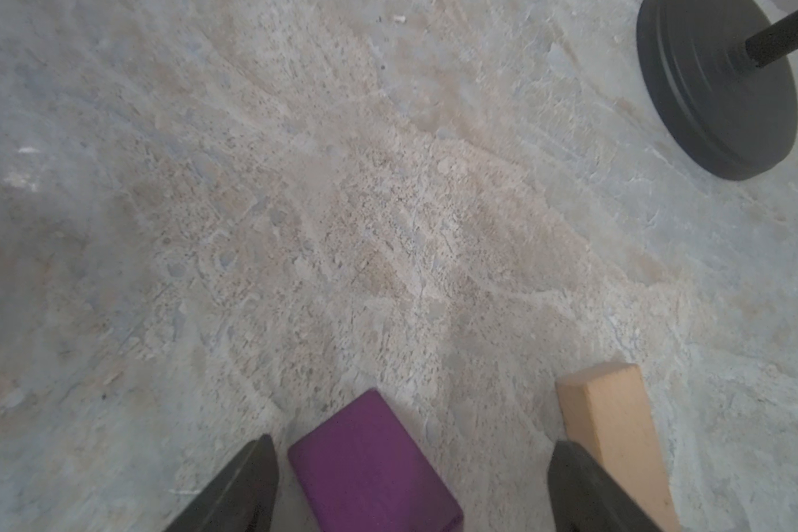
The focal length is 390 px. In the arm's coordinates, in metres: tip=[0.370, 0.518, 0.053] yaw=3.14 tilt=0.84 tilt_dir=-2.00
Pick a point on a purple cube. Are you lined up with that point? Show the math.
Purple cube: at (387, 510)
Going straight down, the gripper lands at: (395, 441)
Error right in the image ≈ -0.004 m
Error up in the image ≈ -0.013 m
Image right, in the arm's axes = (cos(yaw), sin(yaw)) = (cos(3.14), sin(3.14)) = (-1.000, 0.002)
Image up, in the arm's axes = (-sin(yaw), cos(yaw)) = (-0.002, -1.000)
Move = error right × image right + error up × image up = -0.004 × (-1.000, 0.002) + (-0.013) × (-0.002, -1.000) = (0.004, 0.013) m
Goal = tip + move = (0.370, 0.518) + (0.004, 0.013) = (0.374, 0.531) m
Distance to move = √(0.004² + 0.013²) = 0.014 m
Lined up (within 0.02 m)? 0.014 < 0.02, so yes
